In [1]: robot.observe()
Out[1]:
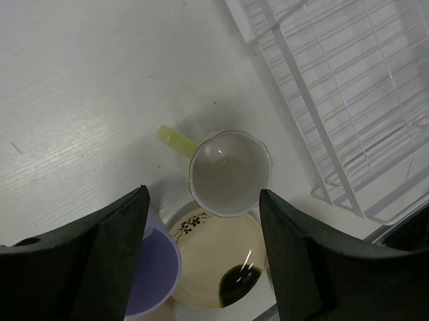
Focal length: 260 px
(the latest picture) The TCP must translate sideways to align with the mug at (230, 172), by 26 millimeters to the right.
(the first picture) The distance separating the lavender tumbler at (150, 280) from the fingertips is 154 millimeters.
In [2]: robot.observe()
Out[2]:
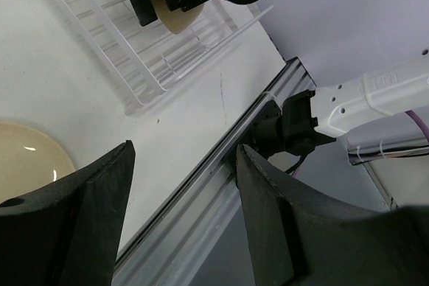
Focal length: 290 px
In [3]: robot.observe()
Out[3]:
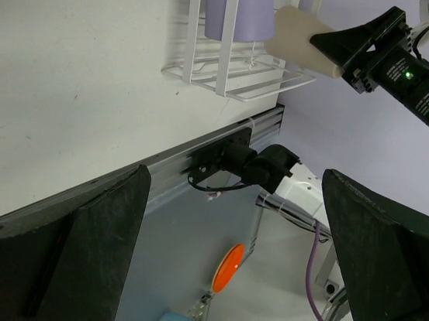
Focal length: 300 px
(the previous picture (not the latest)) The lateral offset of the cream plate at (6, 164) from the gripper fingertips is 195 millimeters to the left.
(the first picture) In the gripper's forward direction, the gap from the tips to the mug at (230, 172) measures 125 millimeters.
